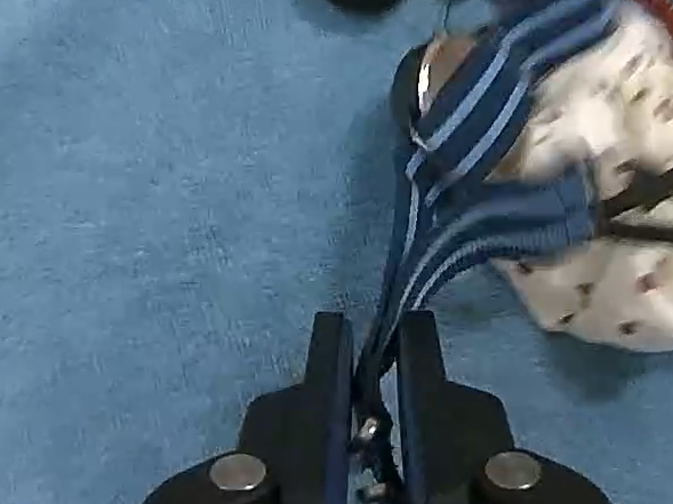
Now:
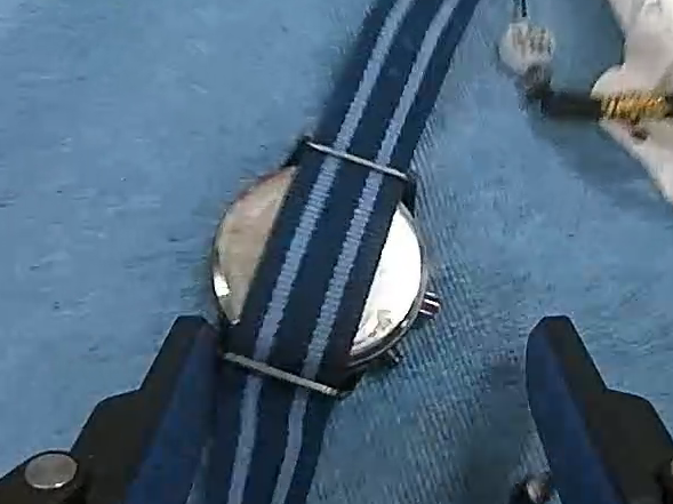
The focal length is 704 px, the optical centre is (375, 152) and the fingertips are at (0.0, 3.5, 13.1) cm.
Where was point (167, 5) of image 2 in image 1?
[59, 136]
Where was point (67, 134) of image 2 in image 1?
out of view
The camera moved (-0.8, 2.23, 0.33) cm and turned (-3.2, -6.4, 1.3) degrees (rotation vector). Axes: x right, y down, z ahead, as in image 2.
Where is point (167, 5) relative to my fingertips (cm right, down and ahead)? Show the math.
Same point in image 1: (59, 136)
Lens distortion: significant, but it mostly cancels in the depth
Without the rotation = (59, 136) rotated by (3.2, 6.4, -1.3) degrees = (148, 104)
Parallax in y = 104 - 5 = 99 px
Pixels from centre = 104 - 152 = -48 px
Depth = (focal length × move down - pixels from centre × move ahead) / parallax = (704 × 2.23 - (-48) × 0.33) / 99 = (1569.92 - (-15.84)) / 99 = 1585.76 / 99 = 16.0 cm
Right of the camera ≈ -5.0 cm
Down from the camera ≈ -3.5 cm
Offset = (right, down, depth) - fingertips = (-5.0, -3.5, 16.0) - (0.0, 3.5, 13.1) = (-5.0, -7.0, 2.9) cm
Would closing now pinch that exact spot? no
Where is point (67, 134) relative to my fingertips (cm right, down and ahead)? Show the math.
Same point in image 1: out of view, so can't triangulate
Depth by eye ≈ 13.8 cm
Right of the camera ≈ -6.5 cm
Down from the camera ≈ -0.4 cm
Offset = (right, down, depth) - fingertips = (-6.5, -0.4, 13.8) - (0.0, 3.5, 13.1) = (-6.5, -3.9, 0.7) cm
Would closing now pinch that exact spot? no
